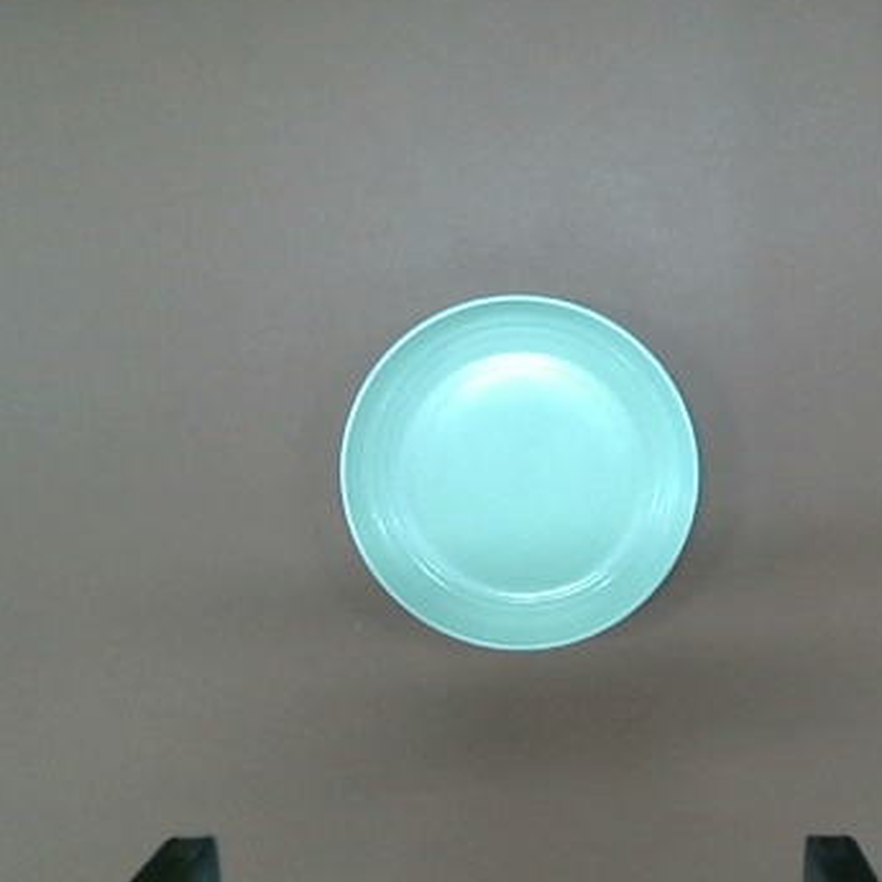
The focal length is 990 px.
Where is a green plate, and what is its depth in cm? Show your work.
Location: (520, 474)
Endpoints: (341, 474), (699, 474)
Apparent size = 699 − 341 = 358 px
True size ≈ 19.8 cm
Distance from the camera = focal length × true size ÷ apparent size = 990 × 19.8 ÷ 358 = 54.8 cm
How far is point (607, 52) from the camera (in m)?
0.546
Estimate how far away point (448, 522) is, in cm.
56.9
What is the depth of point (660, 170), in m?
0.554
